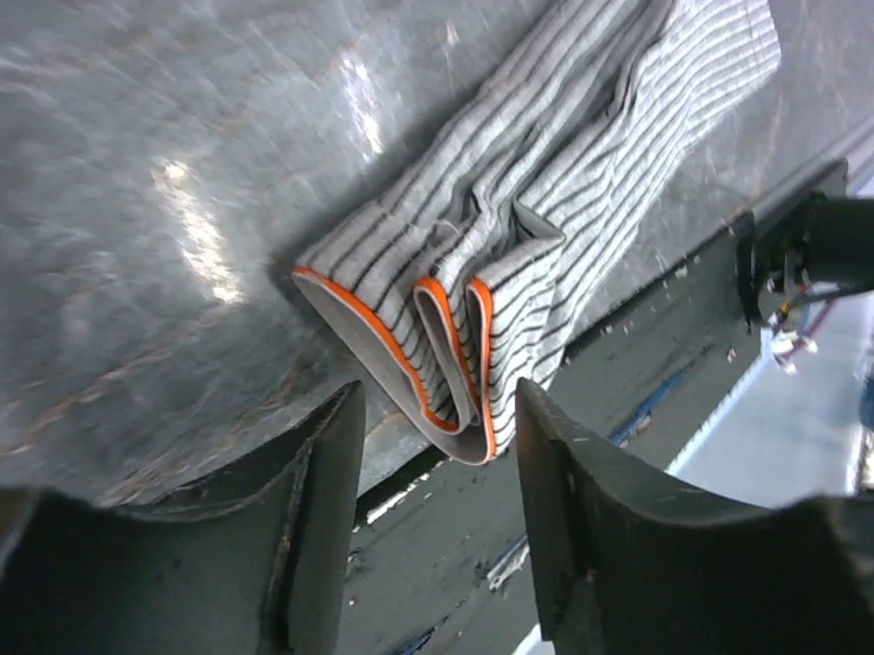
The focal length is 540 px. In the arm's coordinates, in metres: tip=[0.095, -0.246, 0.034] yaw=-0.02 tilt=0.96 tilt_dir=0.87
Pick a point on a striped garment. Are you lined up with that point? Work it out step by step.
Striped garment: at (456, 283)
Going straight down, the gripper lands at: (433, 394)
Gap right in the image ≈ -0.003 m
Gap up in the image ≈ 0.033 m
Image right, in the arm's axes = (cos(yaw), sin(yaw)) = (cos(-0.02), sin(-0.02)) = (1.000, -0.020)
Image up, in the arm's axes = (-sin(yaw), cos(yaw)) = (0.020, 1.000)
Move = gap right * image right + gap up * image up = -0.003 * (1.000, -0.020) + 0.033 * (0.020, 1.000) = (-0.002, 0.033) m
Goal = tip + move = (0.095, -0.246) + (-0.002, 0.033) = (0.093, -0.213) m
Distance to move = sqrt((-0.002)^2 + 0.033^2) = 0.033 m
Lined up (within 0.02 m)? 0.033 >= 0.02, so no
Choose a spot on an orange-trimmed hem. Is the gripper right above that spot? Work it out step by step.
Orange-trimmed hem: at (347, 296)
Going straight down, the gripper lands at: (433, 394)
Gap right in the image ≈ -0.025 m
Gap up in the image ≈ 0.031 m
Image right, in the arm's axes = (cos(yaw), sin(yaw)) = (cos(-0.02), sin(-0.02)) = (1.000, -0.020)
Image up, in the arm's axes = (-sin(yaw), cos(yaw)) = (0.020, 1.000)
Move = gap right * image right + gap up * image up = -0.025 * (1.000, -0.020) + 0.031 * (0.020, 1.000) = (-0.024, 0.032) m
Goal = tip + move = (0.095, -0.246) + (-0.024, 0.032) = (0.071, -0.214) m
Distance to move = sqrt((-0.024)^2 + 0.032^2) = 0.040 m
Lined up (within 0.02 m)? 0.040 >= 0.02, so no
